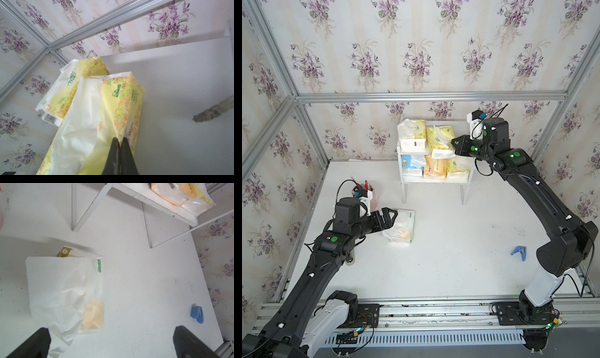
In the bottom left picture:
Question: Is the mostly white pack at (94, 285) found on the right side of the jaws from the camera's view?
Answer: Nope.

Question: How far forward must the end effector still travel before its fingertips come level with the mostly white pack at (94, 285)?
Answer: Approximately 5.6 inches.

